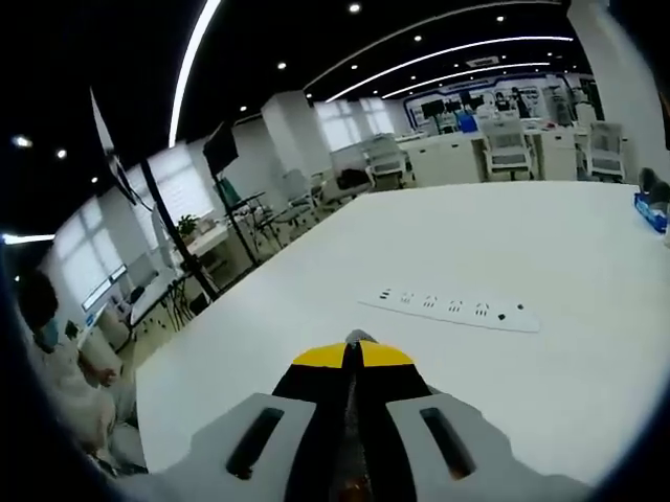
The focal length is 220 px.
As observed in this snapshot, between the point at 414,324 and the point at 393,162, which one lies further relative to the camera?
the point at 393,162

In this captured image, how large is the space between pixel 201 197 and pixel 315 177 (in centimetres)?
246.2

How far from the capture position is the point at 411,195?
813 mm

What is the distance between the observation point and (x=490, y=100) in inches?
152.86

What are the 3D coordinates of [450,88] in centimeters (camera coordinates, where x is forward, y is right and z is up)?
(467.5, 298.0, 446.3)

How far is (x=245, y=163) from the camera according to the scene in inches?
167.14

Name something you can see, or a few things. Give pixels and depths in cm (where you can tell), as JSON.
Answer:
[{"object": "white power strip", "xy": [458, 310], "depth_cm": 28.6}, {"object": "table", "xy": [586, 387]}, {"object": "seated person", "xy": [63, 366]}]

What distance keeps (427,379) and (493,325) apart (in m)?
0.11

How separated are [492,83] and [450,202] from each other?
6.58 metres

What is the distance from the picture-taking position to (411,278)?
39.2 centimetres

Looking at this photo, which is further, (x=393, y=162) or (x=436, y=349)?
(x=393, y=162)

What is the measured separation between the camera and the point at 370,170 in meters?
2.36

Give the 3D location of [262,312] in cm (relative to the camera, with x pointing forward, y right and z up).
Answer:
(45.9, -19.1, -15.5)

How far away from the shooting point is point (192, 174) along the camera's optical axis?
11.898ft

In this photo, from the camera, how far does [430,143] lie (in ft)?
7.27

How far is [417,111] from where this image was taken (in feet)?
17.65

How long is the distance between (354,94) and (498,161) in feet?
16.70

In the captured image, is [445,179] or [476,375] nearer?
[476,375]
